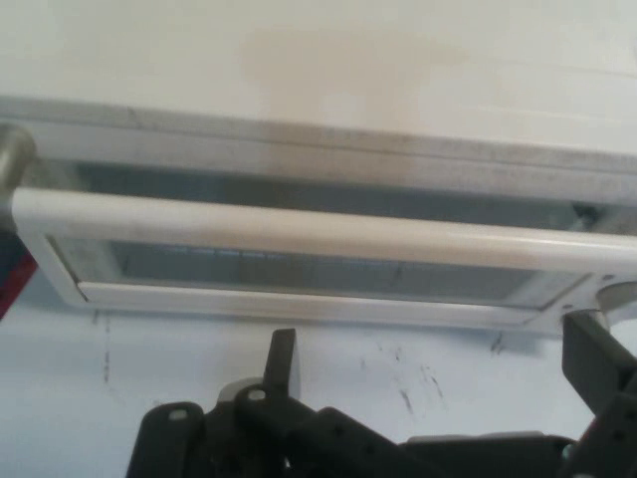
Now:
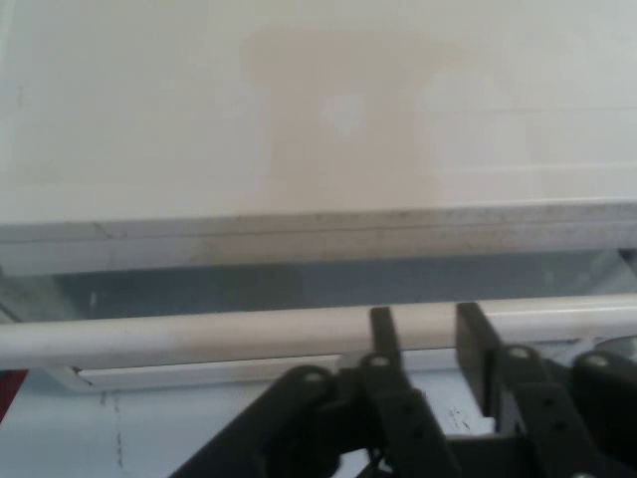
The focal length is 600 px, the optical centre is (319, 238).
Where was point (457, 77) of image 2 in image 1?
[466, 29]
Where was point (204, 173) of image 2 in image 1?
[231, 81]
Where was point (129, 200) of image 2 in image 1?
[162, 95]
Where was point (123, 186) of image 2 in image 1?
[158, 82]
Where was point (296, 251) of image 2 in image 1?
[304, 166]
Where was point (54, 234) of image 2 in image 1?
[90, 117]
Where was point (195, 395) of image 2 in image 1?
[183, 326]
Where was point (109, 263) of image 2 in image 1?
[135, 155]
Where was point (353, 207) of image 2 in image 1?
[362, 127]
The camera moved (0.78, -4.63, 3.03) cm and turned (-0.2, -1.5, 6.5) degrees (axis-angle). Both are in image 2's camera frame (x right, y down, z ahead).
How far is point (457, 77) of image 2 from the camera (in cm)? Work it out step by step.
Match in image 1: (466, 29)
Lens distortion: small
With the camera's turn undone = (466, 29) rotated by (0.2, 1.5, -6.5) degrees = (458, 9)
Disparity in y = 9 − 77 = -68 px
Pixels from centre = 9 − 238 = -229 px
Depth = (focal length × move down − pixels from centre × move ahead) / disparity = (600 × (-4.63) − (-229) × 3.03) / (-68) = (-2778 − (-693.87)) / (-68) = -2084.13 / (-68) = 30.6 cm
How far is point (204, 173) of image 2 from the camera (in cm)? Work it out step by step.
Match in image 1: (231, 81)
Lens distortion: small
With the camera's turn undone = (231, 81) rotated by (0.2, 1.5, -6.5) degrees = (230, 89)
Disparity in y = 89 − 173 = -84 px
Pixels from centre = 89 − 238 = -149 px
Depth = (focal length × move down − pixels from centre × move ahead) / disparity = (600 × (-4.63) − (-149) × 3.03) / (-84) = (-2778 − (-451.47)) / (-84) = -2326.53 / (-84) = 27.7 cm
